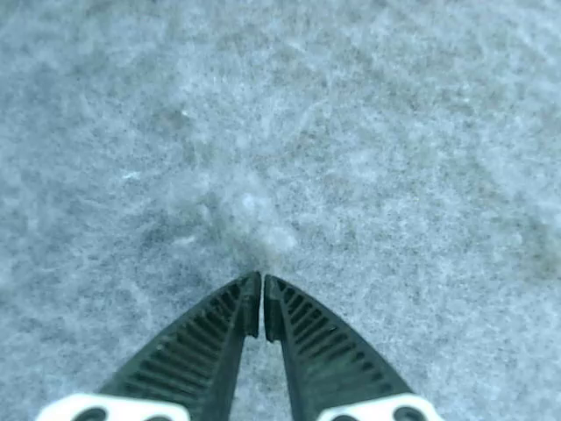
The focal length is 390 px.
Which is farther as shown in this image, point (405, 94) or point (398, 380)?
point (405, 94)

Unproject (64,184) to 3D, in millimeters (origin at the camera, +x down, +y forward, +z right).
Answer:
(-9, 136, -78)

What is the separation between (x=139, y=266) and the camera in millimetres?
133

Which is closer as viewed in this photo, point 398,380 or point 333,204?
point 398,380

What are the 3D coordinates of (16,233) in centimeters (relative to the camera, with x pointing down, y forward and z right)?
(0.8, 13.3, -9.2)

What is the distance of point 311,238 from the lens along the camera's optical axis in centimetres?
13.6

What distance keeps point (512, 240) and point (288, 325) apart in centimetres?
8.9

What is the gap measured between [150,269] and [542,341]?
0.441 ft

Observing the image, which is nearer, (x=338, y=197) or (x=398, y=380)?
(x=398, y=380)

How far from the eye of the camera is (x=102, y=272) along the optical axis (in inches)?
5.21

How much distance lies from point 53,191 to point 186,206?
4.5 centimetres

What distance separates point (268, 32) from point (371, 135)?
5.4 centimetres

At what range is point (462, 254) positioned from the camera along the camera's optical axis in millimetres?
137

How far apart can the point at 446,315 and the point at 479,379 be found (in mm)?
23

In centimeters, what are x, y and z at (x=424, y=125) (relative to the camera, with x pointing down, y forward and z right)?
(-3.1, 14.3, 4.8)

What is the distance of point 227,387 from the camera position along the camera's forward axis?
0.293 feet

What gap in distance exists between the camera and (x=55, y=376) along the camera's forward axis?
0.127m

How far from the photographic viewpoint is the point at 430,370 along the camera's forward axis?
132 mm

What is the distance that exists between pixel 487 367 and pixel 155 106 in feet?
0.475

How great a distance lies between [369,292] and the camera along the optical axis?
0.442 ft

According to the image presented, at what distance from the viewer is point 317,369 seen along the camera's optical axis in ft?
0.280
